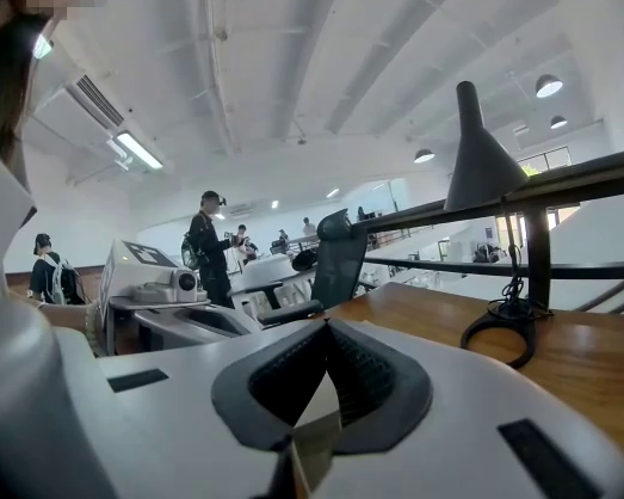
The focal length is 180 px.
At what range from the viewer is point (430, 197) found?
4444 mm

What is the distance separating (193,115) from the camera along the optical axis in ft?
7.732

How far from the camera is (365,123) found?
12.207 feet

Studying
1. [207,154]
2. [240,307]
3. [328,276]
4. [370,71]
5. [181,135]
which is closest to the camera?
[328,276]

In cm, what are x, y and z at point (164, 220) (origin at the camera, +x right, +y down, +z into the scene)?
(-354.1, -61.8, 366.4)

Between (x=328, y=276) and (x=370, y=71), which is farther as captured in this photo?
(x=370, y=71)

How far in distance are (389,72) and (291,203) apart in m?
3.605

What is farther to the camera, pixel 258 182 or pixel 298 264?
pixel 258 182

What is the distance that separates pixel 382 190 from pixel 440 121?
102.19 inches

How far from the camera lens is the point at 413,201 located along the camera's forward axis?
14.601 ft

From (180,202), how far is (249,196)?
5.536 ft

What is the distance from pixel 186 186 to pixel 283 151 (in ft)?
8.135

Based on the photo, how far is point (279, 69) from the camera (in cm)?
202.9

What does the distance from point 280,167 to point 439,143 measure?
4974 mm

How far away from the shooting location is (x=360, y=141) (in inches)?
162.87

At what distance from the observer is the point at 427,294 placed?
516mm

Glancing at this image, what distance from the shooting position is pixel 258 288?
111.2 centimetres

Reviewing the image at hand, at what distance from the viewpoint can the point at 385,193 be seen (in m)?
4.651

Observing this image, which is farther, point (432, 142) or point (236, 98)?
point (432, 142)

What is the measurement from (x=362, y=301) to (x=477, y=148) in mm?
576

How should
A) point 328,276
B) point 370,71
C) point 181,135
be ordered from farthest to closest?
point 181,135, point 370,71, point 328,276

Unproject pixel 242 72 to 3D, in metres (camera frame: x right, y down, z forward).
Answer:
(-1.099, -2.584, 1.890)

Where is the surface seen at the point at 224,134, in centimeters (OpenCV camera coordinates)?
(-178.7, -224.9, 303.0)
